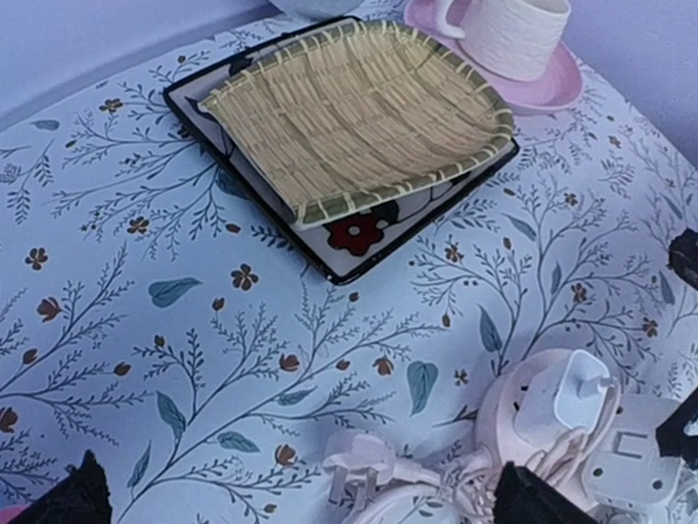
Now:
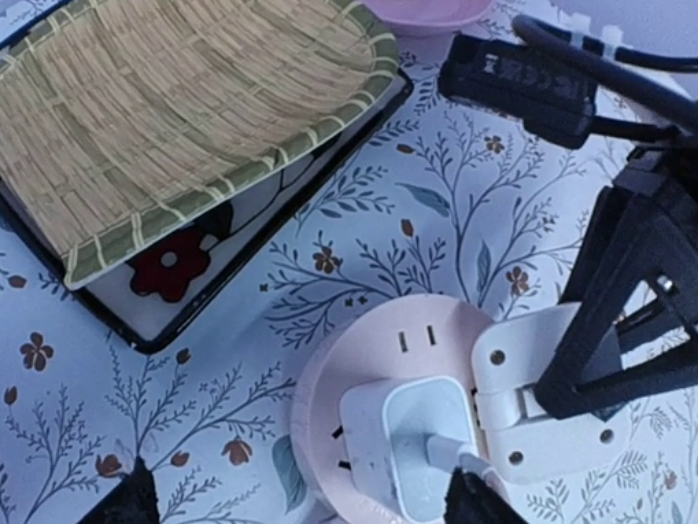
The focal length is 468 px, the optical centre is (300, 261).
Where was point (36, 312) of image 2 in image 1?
[247, 250]
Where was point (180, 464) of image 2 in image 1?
[342, 368]
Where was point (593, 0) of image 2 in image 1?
[659, 99]
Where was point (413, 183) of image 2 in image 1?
[513, 215]
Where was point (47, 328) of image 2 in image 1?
[255, 263]
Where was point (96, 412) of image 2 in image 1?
[286, 324]
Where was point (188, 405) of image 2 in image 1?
[353, 329]
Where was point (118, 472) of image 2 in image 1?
[296, 368]
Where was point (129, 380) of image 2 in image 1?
[314, 306]
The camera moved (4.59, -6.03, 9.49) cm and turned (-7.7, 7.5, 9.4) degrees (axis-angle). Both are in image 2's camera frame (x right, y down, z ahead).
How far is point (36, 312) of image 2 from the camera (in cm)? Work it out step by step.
Same point in image 1: (247, 250)
Lens distortion: too large to triangulate
Estimated depth ≈ 19.2 cm
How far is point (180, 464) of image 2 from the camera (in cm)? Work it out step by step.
Same point in image 1: (342, 368)
Lens distortion: too large to triangulate
Estimated depth ≈ 17.8 cm
